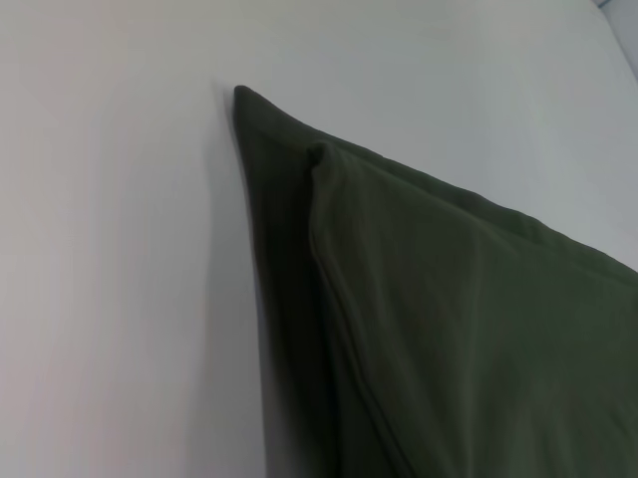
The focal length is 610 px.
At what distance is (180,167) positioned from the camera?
0.805ft

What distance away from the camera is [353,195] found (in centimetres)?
30.0

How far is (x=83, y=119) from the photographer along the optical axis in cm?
22.5

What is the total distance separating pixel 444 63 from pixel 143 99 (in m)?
0.298

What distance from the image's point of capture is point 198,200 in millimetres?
244

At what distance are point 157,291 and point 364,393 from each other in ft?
0.292

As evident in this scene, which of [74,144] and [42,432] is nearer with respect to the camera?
[42,432]

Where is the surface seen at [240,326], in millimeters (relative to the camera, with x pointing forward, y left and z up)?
(229, 27, -32)

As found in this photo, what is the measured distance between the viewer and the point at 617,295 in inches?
18.97

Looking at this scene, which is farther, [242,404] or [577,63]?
[577,63]

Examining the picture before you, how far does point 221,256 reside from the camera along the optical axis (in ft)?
0.783

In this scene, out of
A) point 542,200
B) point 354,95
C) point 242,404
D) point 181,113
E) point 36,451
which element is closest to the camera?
point 36,451

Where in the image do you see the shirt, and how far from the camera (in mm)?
(449, 318), 310 mm

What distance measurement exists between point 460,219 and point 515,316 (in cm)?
7.0

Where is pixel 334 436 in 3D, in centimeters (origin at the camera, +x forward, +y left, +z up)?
(23.5, -0.9, -7.5)

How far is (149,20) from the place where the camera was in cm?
27.3

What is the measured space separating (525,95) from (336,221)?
14.90 inches

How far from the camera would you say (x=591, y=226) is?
53.3 centimetres
